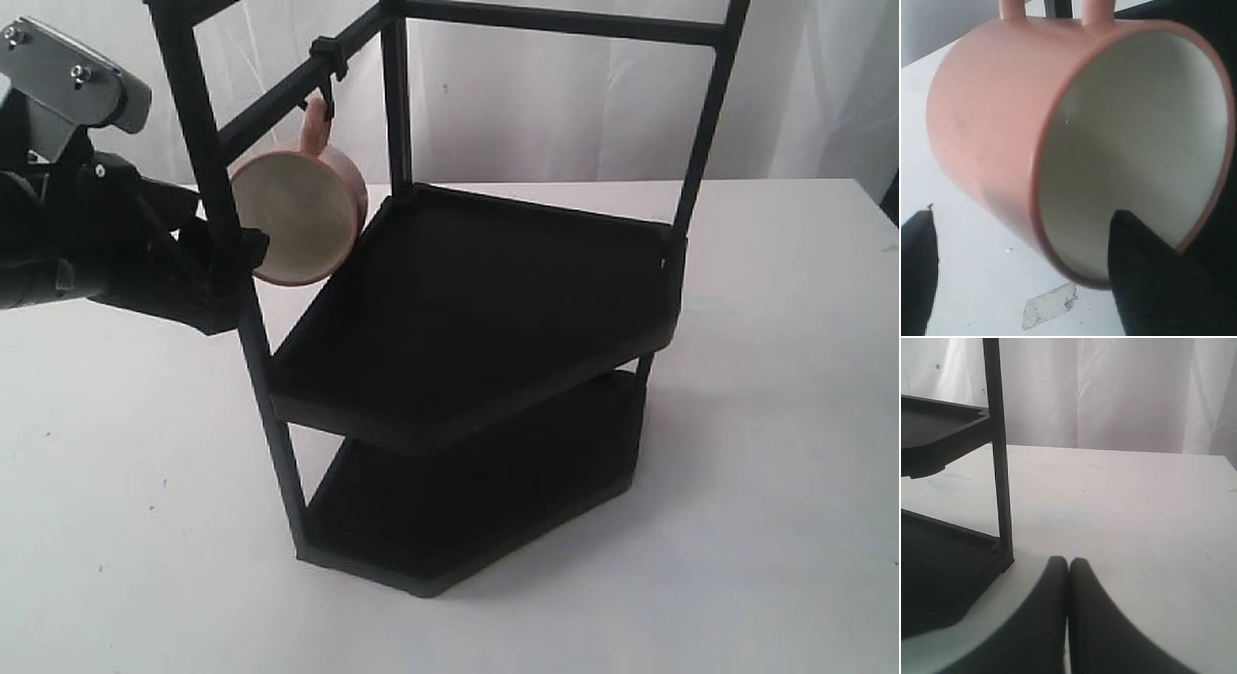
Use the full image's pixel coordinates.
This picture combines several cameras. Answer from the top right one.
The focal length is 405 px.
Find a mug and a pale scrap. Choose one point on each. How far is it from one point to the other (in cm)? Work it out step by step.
Mug: at (995, 125), depth: about 11.6 cm
Pale scrap: at (1049, 305), depth: about 32.9 cm
Gap in the image plane: about 14.6 cm
Depth gap = 32.9 - 11.6 = 21.3 cm
Total distance = sqrt(gap in the image plane^2 + depth gap^2) = sqrt(14.6^2 + 21.3^2) = 25.8 cm
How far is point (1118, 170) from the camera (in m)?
0.169
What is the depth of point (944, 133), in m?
0.146
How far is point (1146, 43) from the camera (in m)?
0.130
